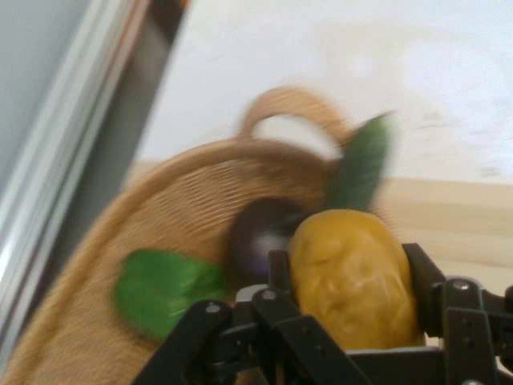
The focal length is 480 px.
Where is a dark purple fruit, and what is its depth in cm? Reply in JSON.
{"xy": [260, 233], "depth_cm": 36.2}
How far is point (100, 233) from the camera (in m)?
0.405
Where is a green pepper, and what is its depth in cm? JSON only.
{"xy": [161, 288], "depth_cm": 37.6}
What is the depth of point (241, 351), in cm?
13.0
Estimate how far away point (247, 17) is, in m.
0.534
